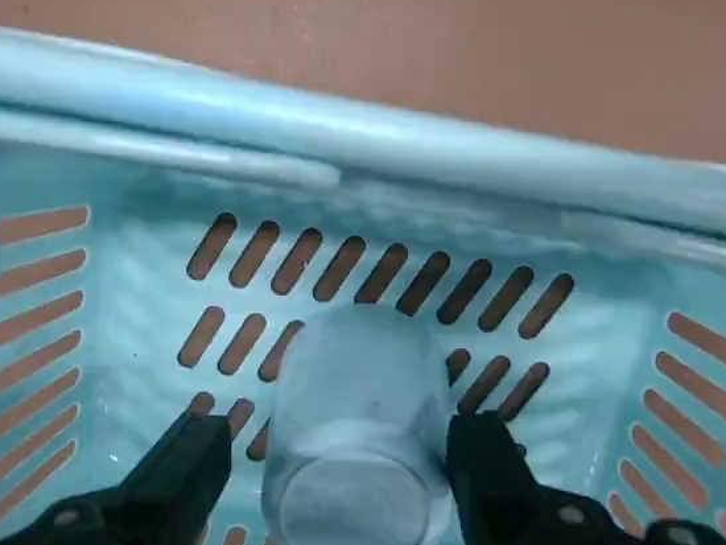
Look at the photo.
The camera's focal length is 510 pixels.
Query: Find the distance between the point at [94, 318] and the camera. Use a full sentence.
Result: The point at [94, 318] appears at a camera distance of 8.5 inches.
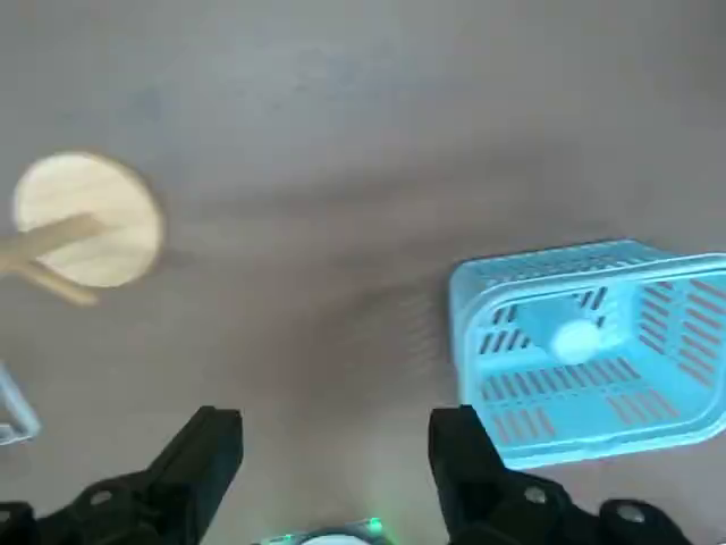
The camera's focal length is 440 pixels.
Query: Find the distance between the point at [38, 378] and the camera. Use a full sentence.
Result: The point at [38, 378] appears at a camera distance of 21.4 inches.
